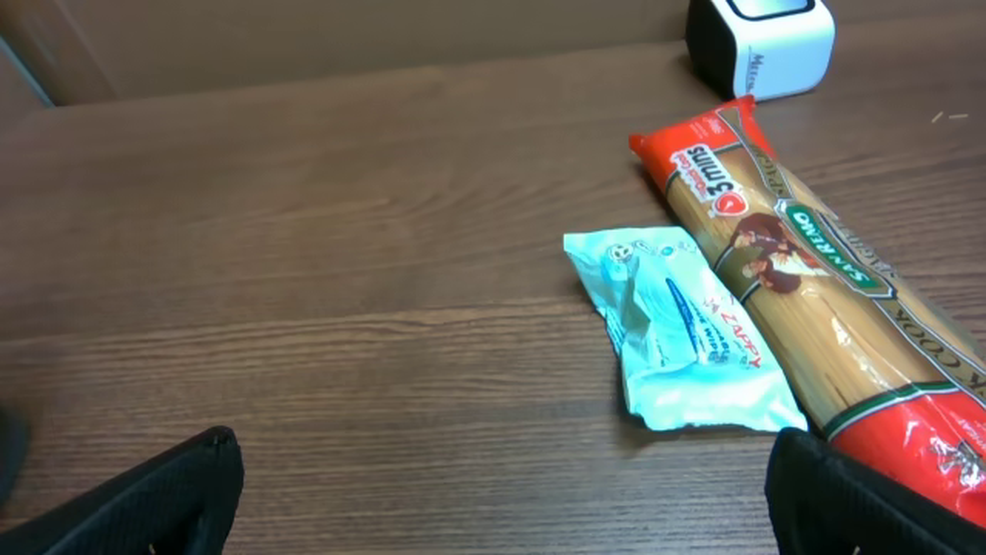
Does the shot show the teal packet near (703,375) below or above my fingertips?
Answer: In the shot, the teal packet near (703,375) is above the fingertips.
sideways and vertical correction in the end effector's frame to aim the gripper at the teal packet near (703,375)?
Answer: You'd move 0.098 m to the right and 0.071 m down.
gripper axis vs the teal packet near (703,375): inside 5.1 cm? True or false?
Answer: false
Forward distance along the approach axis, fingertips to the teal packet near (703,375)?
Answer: Close to 0.120 m.
